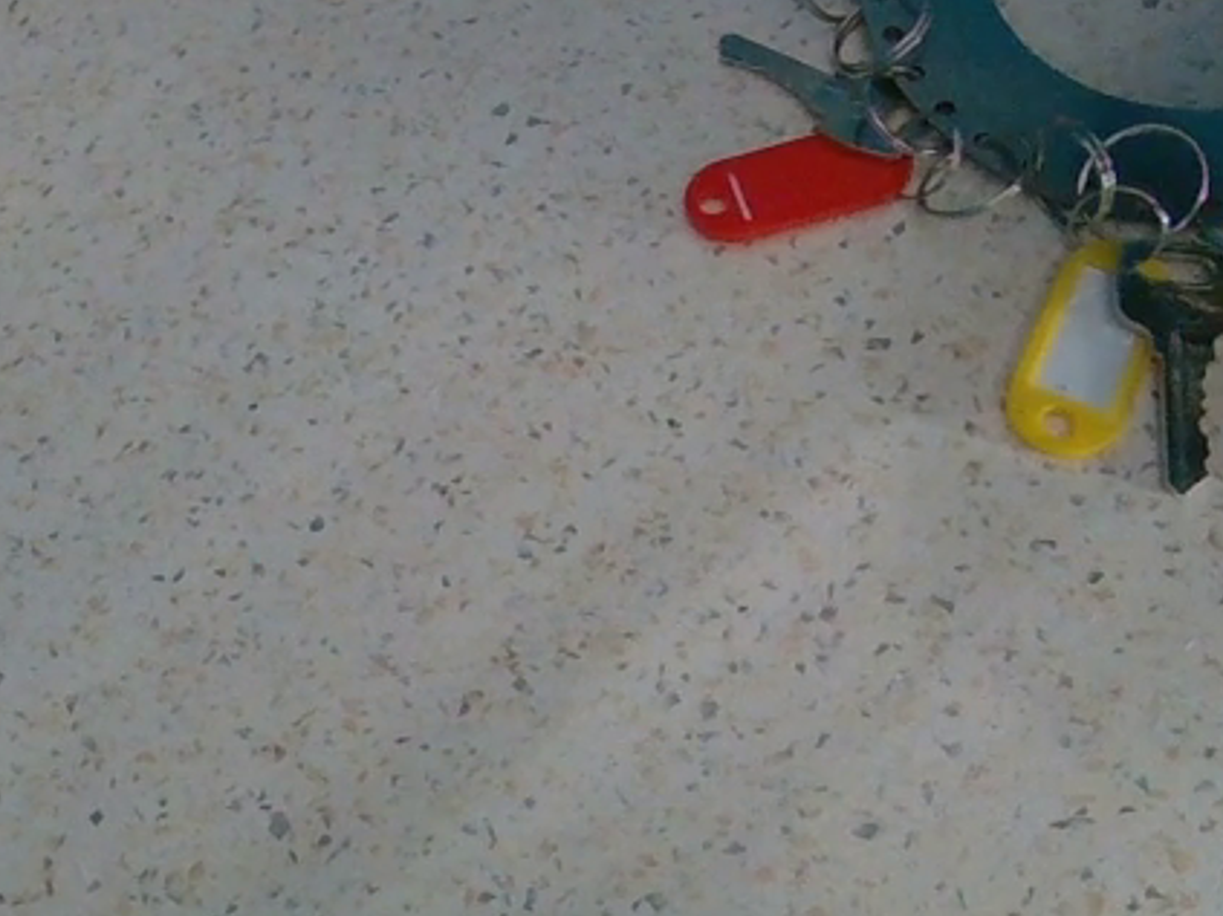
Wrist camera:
Along the image's vertical axis, the yellow tag at 1074,348 is displaced from the red tag at 799,192 in this direction: down.
If the robot picked up the yellow tag at 1074,348, it would carry it to the red tag at 799,192 by moving it to the left in the frame.
